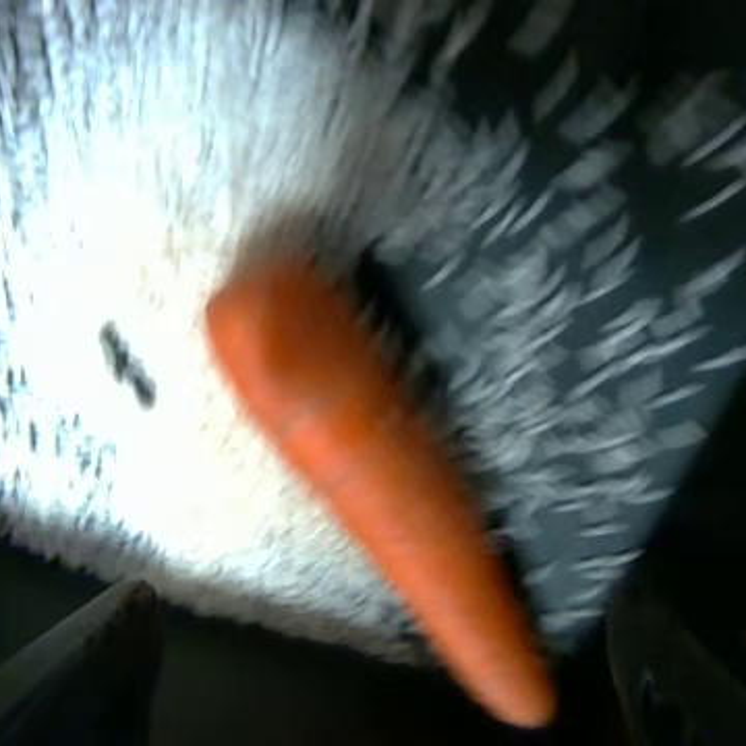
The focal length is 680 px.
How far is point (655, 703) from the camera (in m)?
0.083
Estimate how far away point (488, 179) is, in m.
0.138
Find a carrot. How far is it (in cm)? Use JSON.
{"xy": [301, 361], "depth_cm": 13.5}
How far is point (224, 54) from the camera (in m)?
0.135
